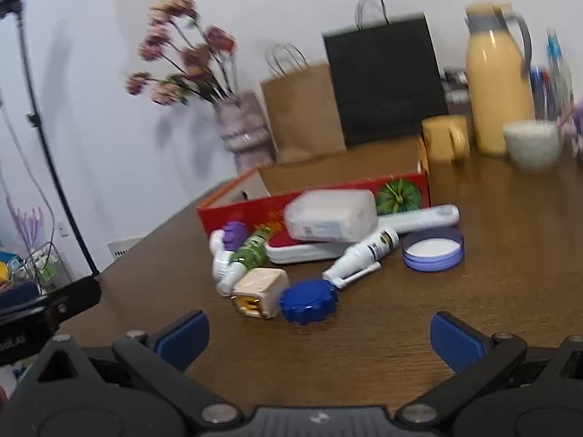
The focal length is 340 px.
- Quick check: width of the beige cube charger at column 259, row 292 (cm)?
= 4.6
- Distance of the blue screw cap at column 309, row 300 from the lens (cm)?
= 30.2
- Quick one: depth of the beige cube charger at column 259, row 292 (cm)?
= 30.8
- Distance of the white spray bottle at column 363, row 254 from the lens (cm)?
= 34.3
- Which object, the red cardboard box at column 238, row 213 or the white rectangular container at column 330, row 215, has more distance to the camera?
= red cardboard box
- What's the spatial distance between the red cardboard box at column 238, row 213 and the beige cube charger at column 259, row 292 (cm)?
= 18.1
